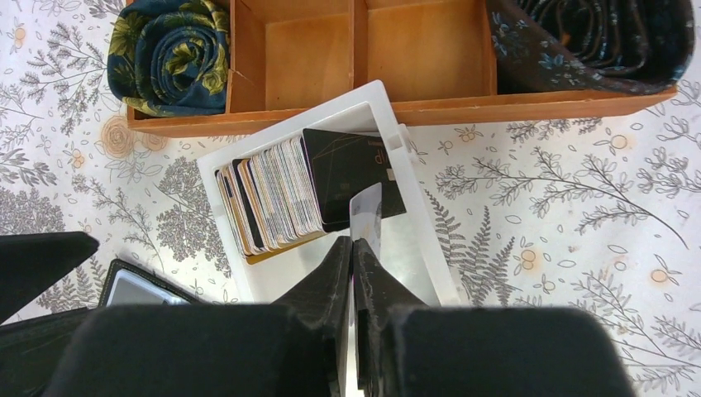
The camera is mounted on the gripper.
Prompt: What is the Euclidean distance between the credit cards at (x=272, y=199) and point (x=19, y=369)?
1) 5.8 cm
2) 12.1 cm
Response: 2

Prompt: Estimate depth: the credit cards at (x=272, y=199).
1) 11.9 cm
2) 20.1 cm
3) 34.1 cm
Response: 2

Prompt: Check if point (x=24, y=107) is closer to camera than point (x=460, y=195).
1) No
2) Yes
Response: 1

